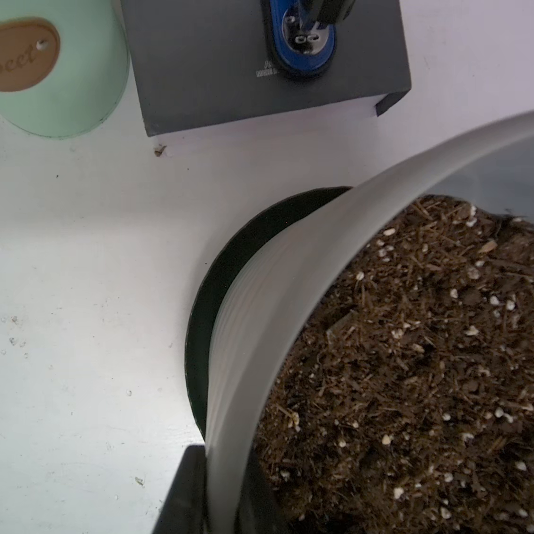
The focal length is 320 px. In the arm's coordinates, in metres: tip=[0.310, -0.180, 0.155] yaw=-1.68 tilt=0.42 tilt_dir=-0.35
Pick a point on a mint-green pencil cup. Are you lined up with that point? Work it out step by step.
Mint-green pencil cup: at (39, 56)
Where the gripper would land: (222, 459)
Error right in the picture ~ -0.077 m
Error up in the picture ~ 0.146 m
Picture right, in the arm's axes = (cos(yaw), sin(yaw)) = (cos(-1.68), sin(-1.68)) = (-0.109, -0.994)
Picture up, in the arm's axes = (-sin(yaw), cos(yaw)) = (0.994, -0.109)
Move = error right * picture right + error up * picture up = -0.077 * (-0.109, -0.994) + 0.146 * (0.994, -0.109) = (0.154, 0.061) m
New position = tip + move = (0.310, -0.180) + (0.154, 0.061) = (0.464, -0.119) m
Distance to move = sqrt(0.154**2 + 0.061**2) = 0.166 m
Lined up (within 0.02 m)? 0.166 >= 0.02, so no
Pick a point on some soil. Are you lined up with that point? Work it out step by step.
Soil: at (436, 434)
Where the gripper would land: (222, 459)
Error right in the picture ~ 0.103 m
Error up in the picture ~ -0.019 m (as if seen from straight overhead; perspective puts the point's pixel above the landing spot)
Picture right, in the arm's axes = (cos(yaw), sin(yaw)) = (cos(-1.68), sin(-1.68)) = (-0.109, -0.994)
Picture up, in the arm's axes = (-sin(yaw), cos(yaw)) = (0.994, -0.109)
Move = error right * picture right + error up * picture up = 0.103 * (-0.109, -0.994) + (-0.019) * (0.994, -0.109) = (-0.030, -0.100) m
New position = tip + move = (0.310, -0.180) + (-0.030, -0.100) = (0.280, -0.280) m
Distance to move = sqrt((-0.030)**2 + (-0.100)**2) = 0.104 m
Lined up (within 0.02 m)? 0.104 >= 0.02, so no
